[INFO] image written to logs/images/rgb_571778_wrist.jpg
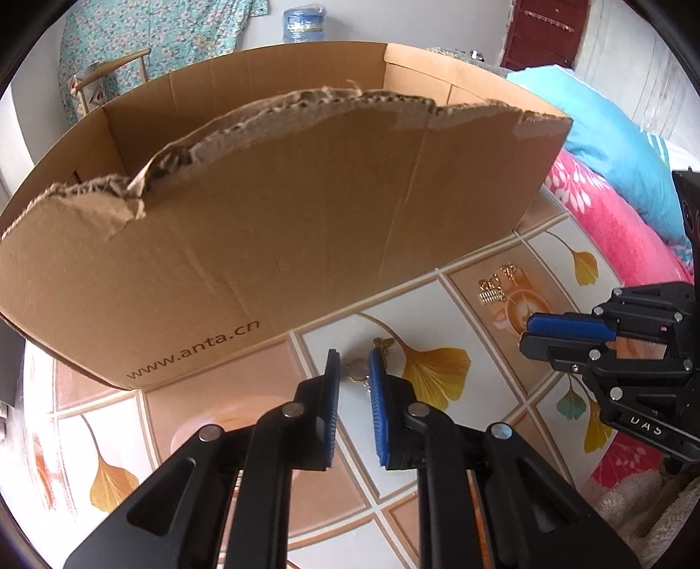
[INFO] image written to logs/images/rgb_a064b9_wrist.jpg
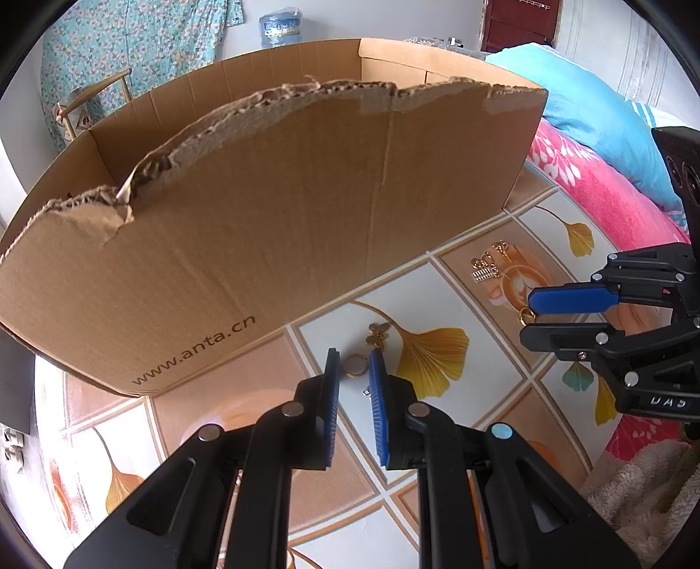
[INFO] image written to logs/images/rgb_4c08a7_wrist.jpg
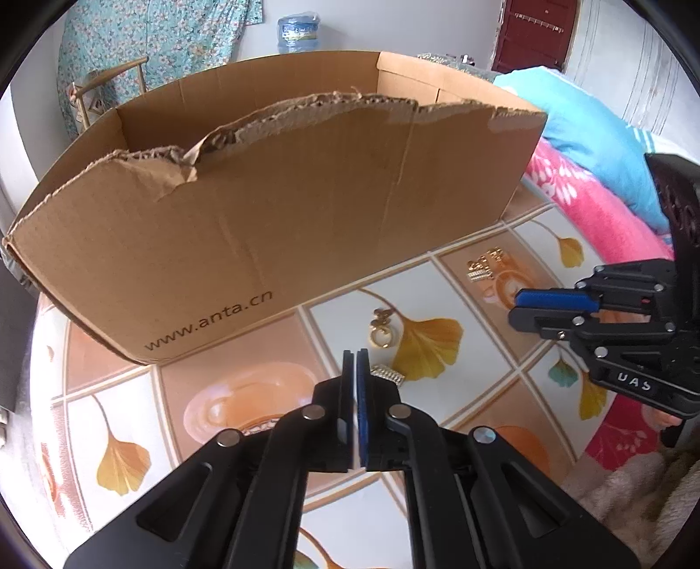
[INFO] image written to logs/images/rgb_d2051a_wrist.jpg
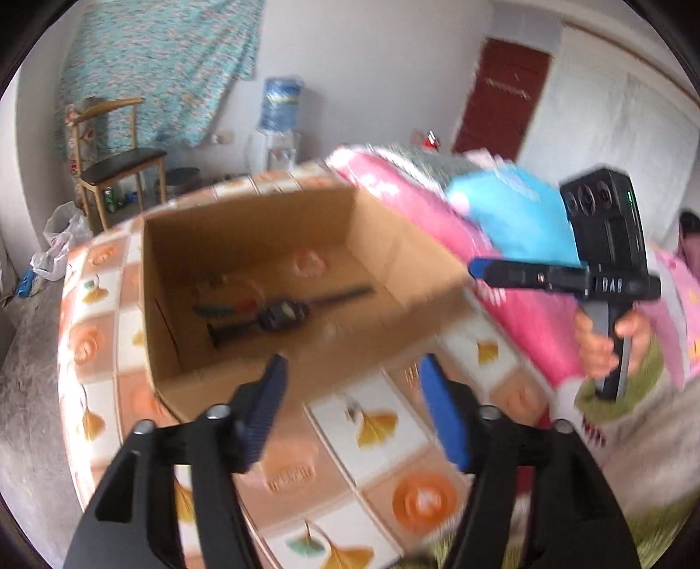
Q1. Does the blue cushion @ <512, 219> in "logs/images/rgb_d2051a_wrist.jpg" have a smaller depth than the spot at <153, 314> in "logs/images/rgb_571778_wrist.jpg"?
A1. nope

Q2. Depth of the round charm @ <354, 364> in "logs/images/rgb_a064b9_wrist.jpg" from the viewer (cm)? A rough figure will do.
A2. 13 cm

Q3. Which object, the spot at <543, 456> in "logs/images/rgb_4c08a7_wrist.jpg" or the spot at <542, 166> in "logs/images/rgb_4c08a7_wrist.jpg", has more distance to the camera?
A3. the spot at <542, 166> in "logs/images/rgb_4c08a7_wrist.jpg"

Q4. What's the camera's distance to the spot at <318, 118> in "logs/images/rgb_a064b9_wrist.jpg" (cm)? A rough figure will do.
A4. 6 cm

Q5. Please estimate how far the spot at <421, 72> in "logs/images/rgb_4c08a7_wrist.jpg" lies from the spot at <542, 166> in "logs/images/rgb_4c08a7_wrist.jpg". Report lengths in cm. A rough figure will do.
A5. 22 cm

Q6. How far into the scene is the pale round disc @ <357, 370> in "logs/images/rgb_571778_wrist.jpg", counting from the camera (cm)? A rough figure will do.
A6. 12 cm

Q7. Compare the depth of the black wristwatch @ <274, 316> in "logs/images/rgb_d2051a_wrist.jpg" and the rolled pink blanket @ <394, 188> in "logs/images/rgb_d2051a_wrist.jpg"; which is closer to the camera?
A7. the black wristwatch

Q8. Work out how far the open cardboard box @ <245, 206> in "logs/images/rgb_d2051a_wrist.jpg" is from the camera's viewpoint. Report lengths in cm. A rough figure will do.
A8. 30 cm

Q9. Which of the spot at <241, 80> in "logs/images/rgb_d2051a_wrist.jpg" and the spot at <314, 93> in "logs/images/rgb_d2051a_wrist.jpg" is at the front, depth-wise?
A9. the spot at <241, 80> in "logs/images/rgb_d2051a_wrist.jpg"

